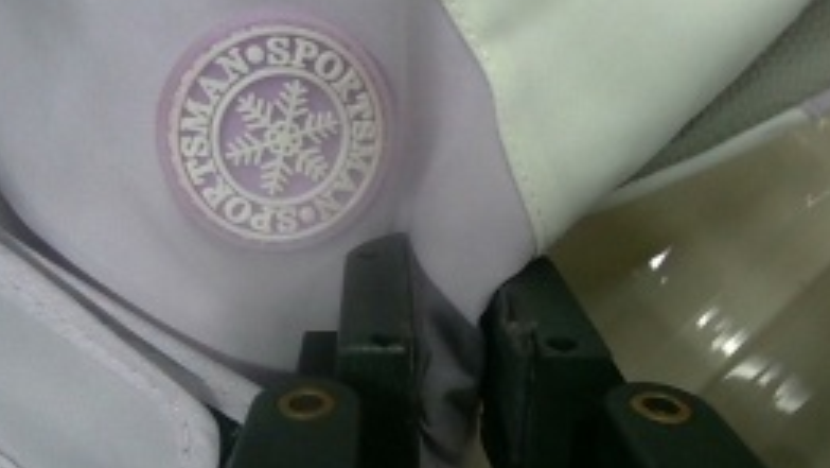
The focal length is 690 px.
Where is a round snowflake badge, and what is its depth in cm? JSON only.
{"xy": [278, 128], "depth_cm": 9.1}
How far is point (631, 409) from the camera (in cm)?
6.8
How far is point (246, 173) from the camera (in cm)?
9.2
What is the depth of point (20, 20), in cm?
8.8
